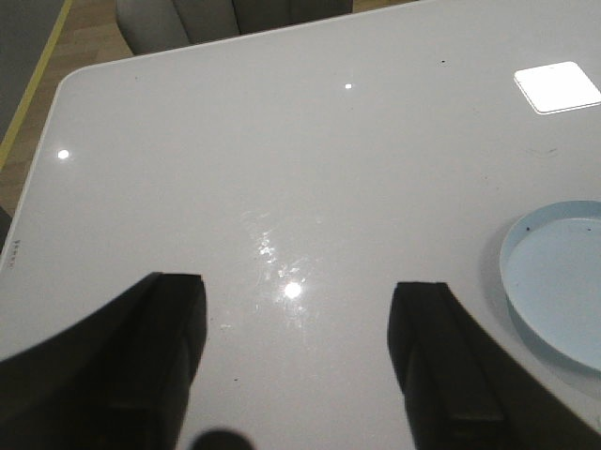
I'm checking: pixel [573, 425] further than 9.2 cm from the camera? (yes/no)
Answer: No
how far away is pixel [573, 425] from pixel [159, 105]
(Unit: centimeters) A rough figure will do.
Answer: 73 cm
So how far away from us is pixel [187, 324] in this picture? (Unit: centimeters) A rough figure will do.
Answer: 10 cm
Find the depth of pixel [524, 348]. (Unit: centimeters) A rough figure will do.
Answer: 42 cm
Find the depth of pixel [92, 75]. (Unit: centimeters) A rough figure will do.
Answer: 80 cm
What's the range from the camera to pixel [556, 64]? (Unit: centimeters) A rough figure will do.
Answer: 66 cm
